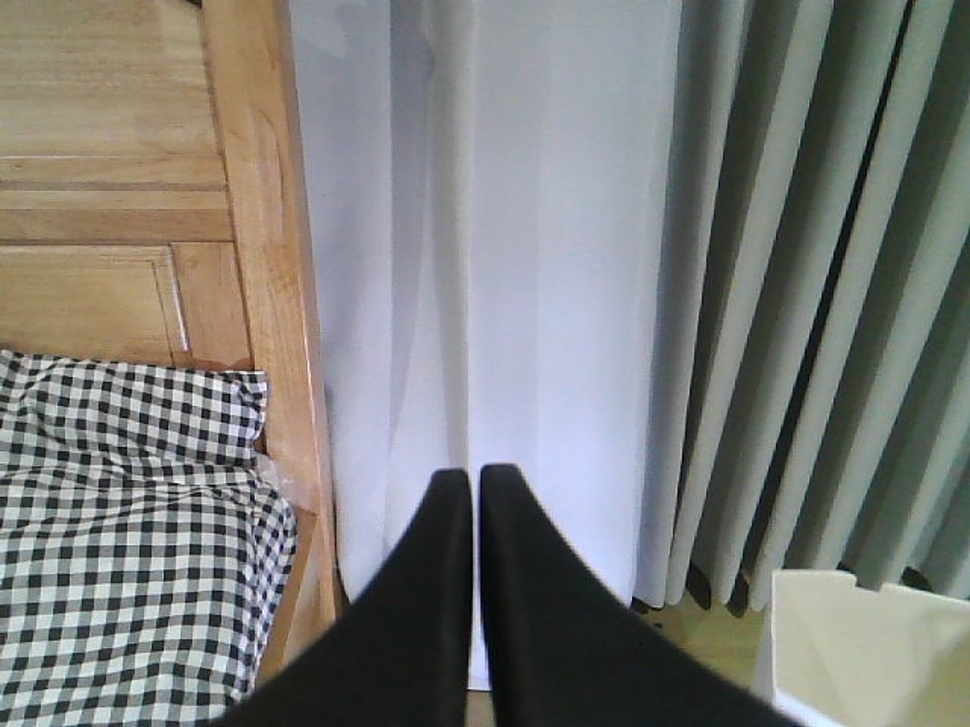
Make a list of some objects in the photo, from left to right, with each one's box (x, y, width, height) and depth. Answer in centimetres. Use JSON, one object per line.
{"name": "black white checkered bedding", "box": [0, 350, 296, 375], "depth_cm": 64.3}
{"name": "wooden bed frame", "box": [0, 0, 341, 679], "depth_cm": 73.5}
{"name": "white sheer curtain", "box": [291, 0, 388, 600], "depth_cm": 79.8}
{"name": "white box", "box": [753, 571, 217, 156], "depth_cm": 76.7}

